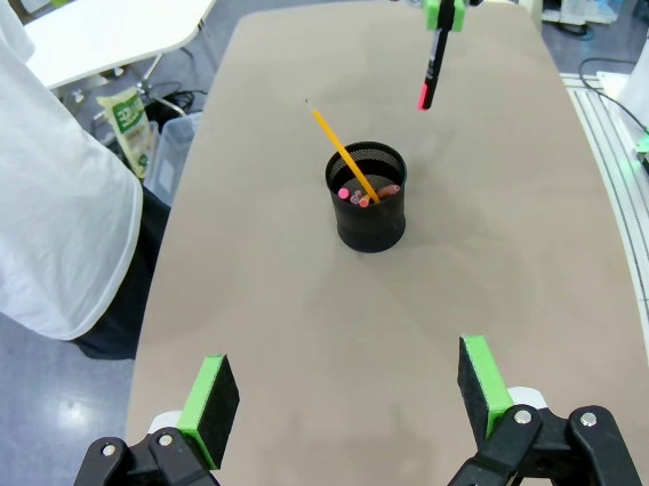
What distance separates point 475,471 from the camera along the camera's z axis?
75 millimetres

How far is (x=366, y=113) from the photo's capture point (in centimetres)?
58.9

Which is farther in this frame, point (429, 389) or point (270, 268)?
point (270, 268)

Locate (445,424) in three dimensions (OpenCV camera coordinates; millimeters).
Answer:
(119, 182, 374)

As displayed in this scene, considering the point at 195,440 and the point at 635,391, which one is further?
the point at 635,391

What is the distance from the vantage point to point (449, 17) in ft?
0.809

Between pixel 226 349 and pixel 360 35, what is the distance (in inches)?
22.86

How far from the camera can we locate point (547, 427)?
89 millimetres

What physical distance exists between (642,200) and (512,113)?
1.044 feet

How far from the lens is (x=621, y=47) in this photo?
2008mm

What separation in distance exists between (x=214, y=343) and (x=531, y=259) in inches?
15.00

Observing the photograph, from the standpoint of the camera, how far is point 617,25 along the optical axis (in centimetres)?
211.7

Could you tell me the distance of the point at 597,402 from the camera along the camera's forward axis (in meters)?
0.350

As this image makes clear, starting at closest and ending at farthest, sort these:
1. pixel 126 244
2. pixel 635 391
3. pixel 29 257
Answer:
pixel 635 391 < pixel 29 257 < pixel 126 244

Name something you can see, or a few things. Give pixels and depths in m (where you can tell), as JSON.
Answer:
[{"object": "black mesh pen holder", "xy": [369, 199]}, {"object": "black marker", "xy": [431, 65]}, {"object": "yellow-orange pencil", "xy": [338, 146], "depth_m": 0.406}]

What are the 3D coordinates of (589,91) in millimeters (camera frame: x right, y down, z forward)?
(567, -328, 723)

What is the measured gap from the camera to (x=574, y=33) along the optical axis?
2091 mm

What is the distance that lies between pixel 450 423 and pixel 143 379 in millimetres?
351
